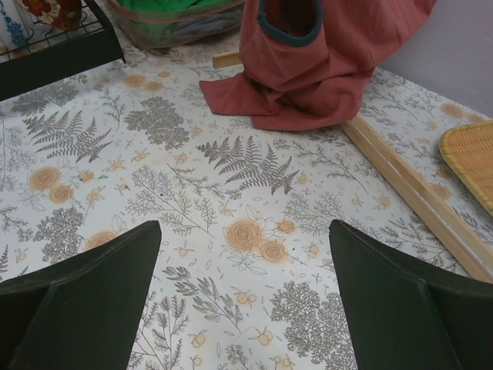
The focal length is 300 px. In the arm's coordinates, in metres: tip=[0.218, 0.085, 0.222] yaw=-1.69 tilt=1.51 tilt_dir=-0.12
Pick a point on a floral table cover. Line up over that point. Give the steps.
Floral table cover: at (115, 146)
Where the gripper would land: (238, 325)
Error right in the image ≈ -0.191 m
Error up in the image ≈ 0.248 m
Image right, in the arm's axes = (cos(yaw), sin(yaw)) = (cos(-1.69), sin(-1.69)) = (-0.119, -0.993)
Image up, in the arm's axes = (-sin(yaw), cos(yaw)) = (0.993, -0.119)
Move = error right × image right + error up × image up = -0.191 × (-0.119, -0.993) + 0.248 × (0.993, -0.119) = (0.269, 0.160) m
Target = tip + move = (0.218, 0.085) + (0.269, 0.160) = (0.487, 0.245) m
Length of the move = √(0.269² + 0.160²) = 0.313 m
Lined up already (within 0.02 m)? 0.313 ≥ 0.02, so no
